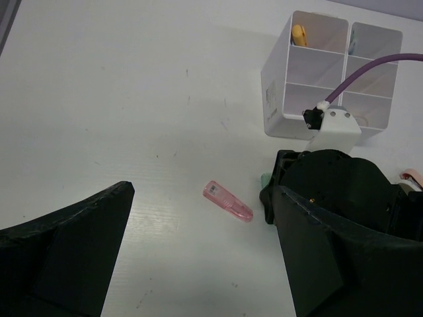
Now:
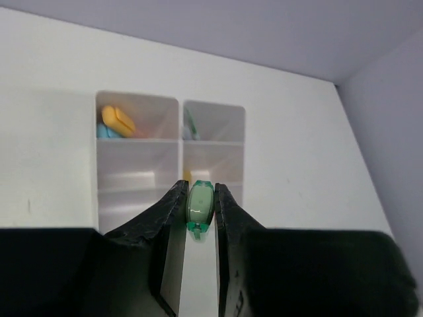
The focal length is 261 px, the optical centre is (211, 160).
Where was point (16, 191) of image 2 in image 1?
[218, 91]
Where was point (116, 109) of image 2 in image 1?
[302, 26]
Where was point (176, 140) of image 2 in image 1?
[343, 53]
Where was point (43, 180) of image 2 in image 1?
[233, 87]
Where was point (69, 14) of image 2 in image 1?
out of view
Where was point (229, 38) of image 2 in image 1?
out of view
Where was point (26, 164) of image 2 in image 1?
[223, 75]
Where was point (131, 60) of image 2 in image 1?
[289, 9]
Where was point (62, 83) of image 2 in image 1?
[242, 24]
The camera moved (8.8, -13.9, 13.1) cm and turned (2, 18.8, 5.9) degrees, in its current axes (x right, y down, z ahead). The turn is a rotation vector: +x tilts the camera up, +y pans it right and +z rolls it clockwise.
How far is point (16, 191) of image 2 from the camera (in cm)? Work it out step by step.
In image 1: (218, 91)
Lens distortion: small
With the camera's turn undone = (218, 91) rotated by (-2, -18.8, -5.9) degrees = (123, 102)
Shift in x = 123 - 16 = 107 px
Pixels from centre = 123 - 211 = -88 px
Depth = (focal length · move right - pixels from centre · move ahead) / shift = (261 · 8.8 - (-88) · 13.1) / 107 = (2296.8 - (-1152.8)) / 107 = 3449.6 / 107 = 32.2 cm
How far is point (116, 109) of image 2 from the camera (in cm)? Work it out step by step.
In image 1: (302, 26)
Lens distortion: small
With the camera's turn undone = (302, 26) rotated by (-2, -18.8, -5.9) degrees = (200, 40)
Shift in x = 200 - 116 = 84 px
Pixels from centre = 200 - 211 = -11 px
Depth = (focal length · move right - pixels from centre · move ahead) / shift = (261 · 8.8 - (-11) · 13.1) / 84 = (2296.8 - (-144.1)) / 84 = 2440.9 / 84 = 29.1 cm
